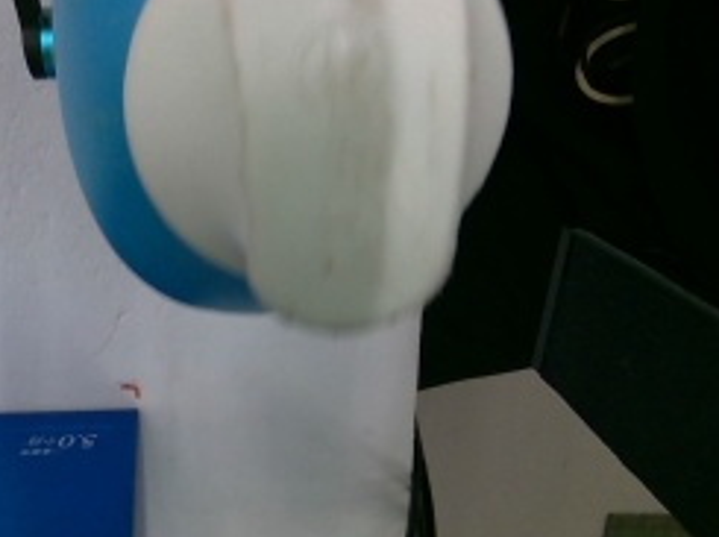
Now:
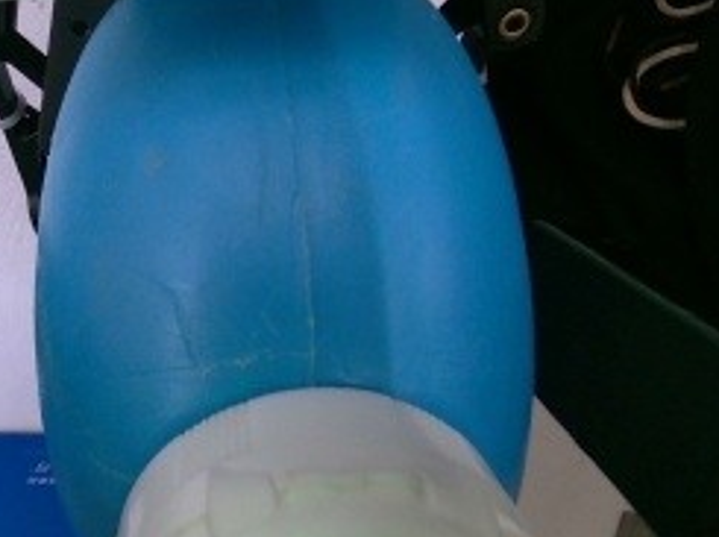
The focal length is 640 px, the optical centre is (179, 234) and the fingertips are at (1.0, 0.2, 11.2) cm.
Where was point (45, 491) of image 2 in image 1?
[40, 461]
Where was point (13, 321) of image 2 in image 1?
[2, 297]
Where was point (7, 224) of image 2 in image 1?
out of view
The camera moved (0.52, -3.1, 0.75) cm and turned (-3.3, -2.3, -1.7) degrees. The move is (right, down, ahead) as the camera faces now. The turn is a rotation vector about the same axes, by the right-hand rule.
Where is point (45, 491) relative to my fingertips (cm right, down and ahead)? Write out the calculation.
Same point in image 1: (40, 461)
Lens distortion: small
Corrected for the turn = (40, 461) rotated by (3.3, 2.3, 1.7) degrees = (63, 415)
Parallax in y = 415 − 491 = -76 px
Pixels from centre = 415 − 234 = 181 px
Depth = (focal length × move down − pixels from centre × move ahead) ÷ parallax = (640 × (-3.1) − 181 × 0.75) ÷ (-76) = (-1984 − 135.75) ÷ (-76) = -2119.75 ÷ (-76) = 27.9 cm
Right of the camera = (x − centre x) × depth ÷ focal length = (45 − 179) × 27.9 ÷ 640 = -5.8 cm
Down from the camera = (y − centre y) × depth ÷ focal length = (491 − 234) × 27.9 ÷ 640 = 11.2 cm
From the fingertips = (right, down, depth) − fingertips = (-5.8, 11.2, 27.9) − (1.0, 0.2, 11.2) = (-6.8, 11.0, 16.7) cm
Between the fingers? no
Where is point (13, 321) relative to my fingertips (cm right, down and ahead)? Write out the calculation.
Same point in image 1: (2, 297)
Lens distortion: small
Corrected for the turn = (2, 297) rotated by (3.3, 2.3, 1.7) degrees = (29, 255)
Parallax in y = 255 − 321 = -66 px
Pixels from centre = 255 − 234 = 21 px
Depth = (focal length × move down − pixels from centre × move ahead) ÷ parallax = (640 × (-3.1) − 21 × 0.75) ÷ (-66) = (-1984 − 15.75) ÷ (-66) = -1999.75 ÷ (-66) = 30.3 cm
Right of the camera = (x − centre x) × depth ÷ focal length = (13 − 179) × 30.3 ÷ 640 = -7.9 cm
Down from the camera = (y − centre y) × depth ÷ focal length = (321 − 234) × 30.3 ÷ 640 = 4.1 cm
From the fingertips = (right, down, depth) − fingertips = (-7.9, 4.1, 30.3) − (1.0, 0.2, 11.2) = (-8.9, 3.9, 19.1) cm
Between the fingers? no
